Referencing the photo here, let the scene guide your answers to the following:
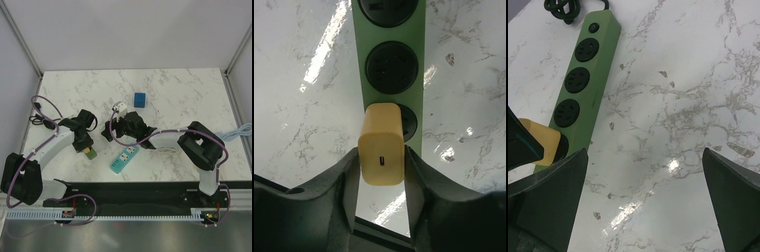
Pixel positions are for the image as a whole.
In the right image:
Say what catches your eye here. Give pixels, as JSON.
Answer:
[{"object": "coiled black cord", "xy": [564, 6]}]

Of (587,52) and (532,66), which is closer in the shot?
(587,52)

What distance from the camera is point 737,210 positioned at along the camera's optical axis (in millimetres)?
92

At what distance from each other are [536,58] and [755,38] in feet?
1.091

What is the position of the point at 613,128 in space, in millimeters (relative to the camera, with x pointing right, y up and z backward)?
(-25, -3, -257)

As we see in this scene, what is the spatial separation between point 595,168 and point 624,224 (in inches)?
2.84

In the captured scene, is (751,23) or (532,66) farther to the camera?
(532,66)

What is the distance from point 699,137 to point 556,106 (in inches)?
7.00

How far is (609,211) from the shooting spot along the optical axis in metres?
0.226

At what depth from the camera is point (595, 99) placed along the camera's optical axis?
265 mm

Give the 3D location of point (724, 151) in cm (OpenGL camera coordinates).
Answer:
(9.1, -2.6, -20.0)

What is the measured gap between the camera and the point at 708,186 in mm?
136

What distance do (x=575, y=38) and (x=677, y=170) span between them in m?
0.266

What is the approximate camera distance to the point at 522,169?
29.2 cm

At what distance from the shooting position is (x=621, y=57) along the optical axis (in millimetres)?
289

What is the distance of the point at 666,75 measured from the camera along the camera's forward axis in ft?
0.827

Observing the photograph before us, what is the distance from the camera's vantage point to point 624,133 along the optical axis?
249 millimetres

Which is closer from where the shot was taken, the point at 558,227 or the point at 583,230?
the point at 558,227
